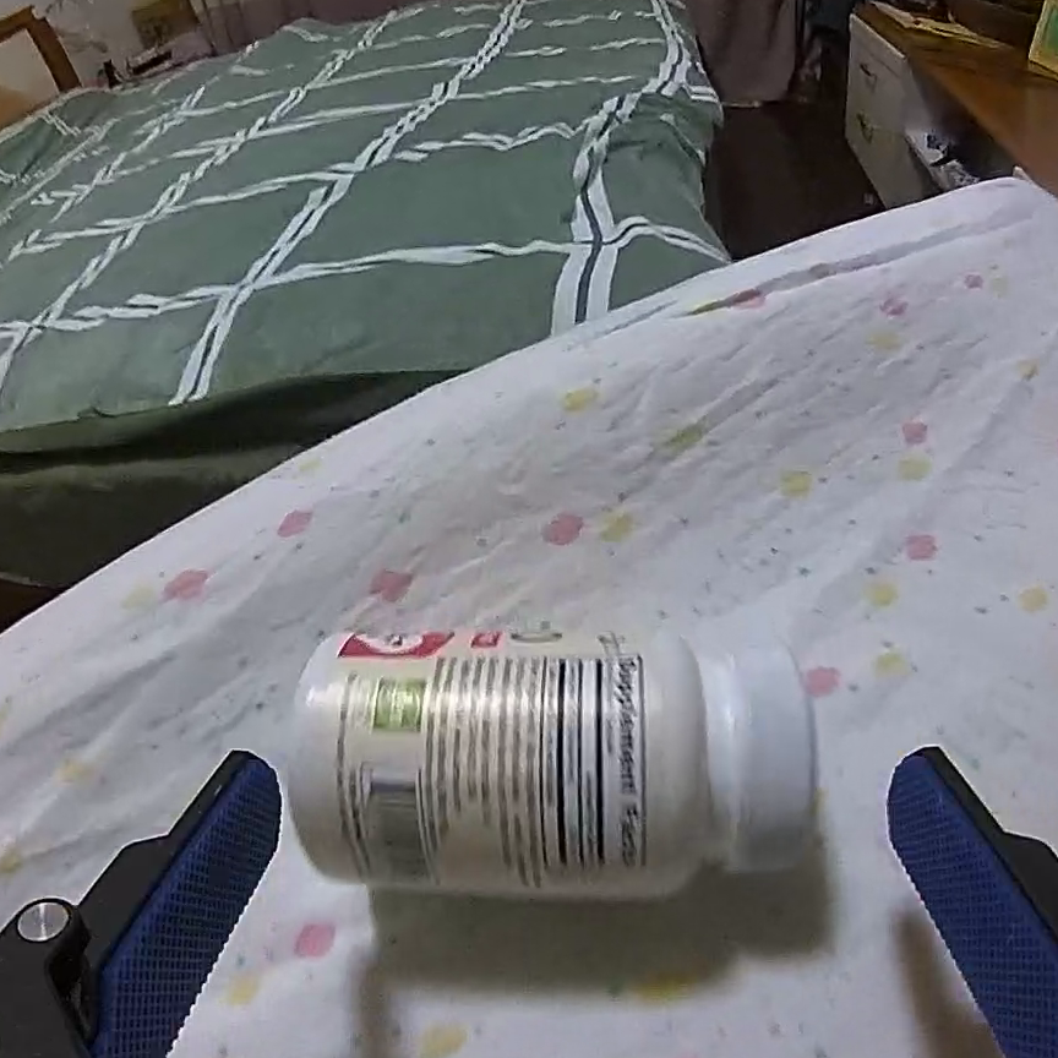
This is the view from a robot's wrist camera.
Ranking the flowered tablecloth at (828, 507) and the white supplement bottle by distance from the camera, which comes out farther? Answer in a sentence.
The flowered tablecloth is the more distant one.
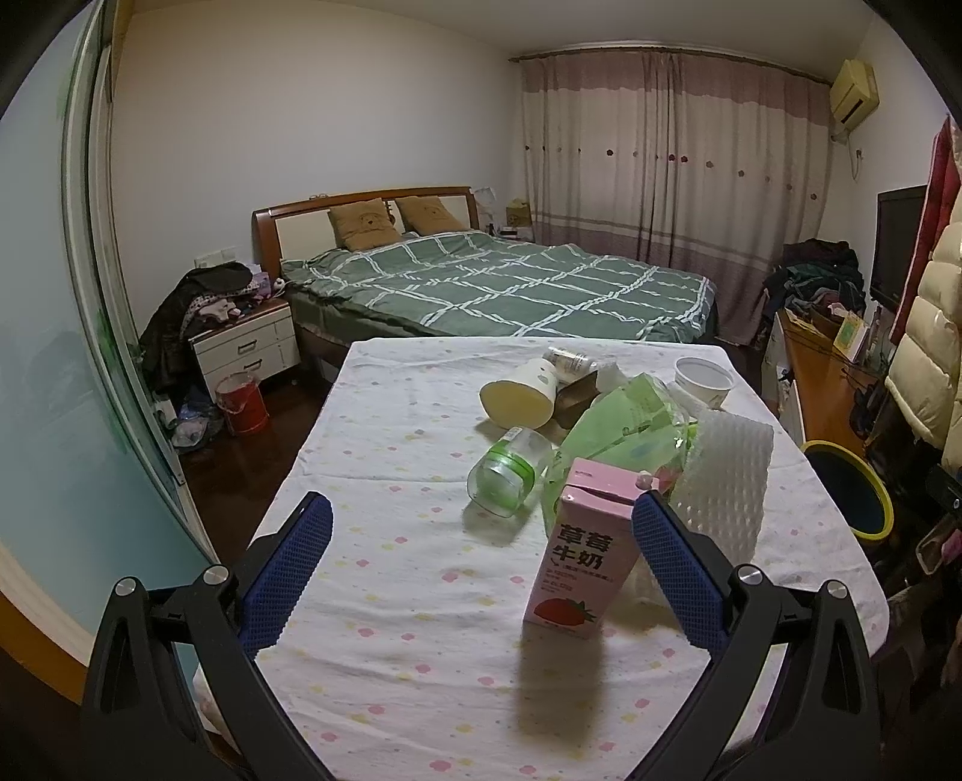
Ranking the flowered tablecloth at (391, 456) and the green plastic bag by distance from the camera, which comes out farther? Answer in a sentence.
The flowered tablecloth is the more distant one.
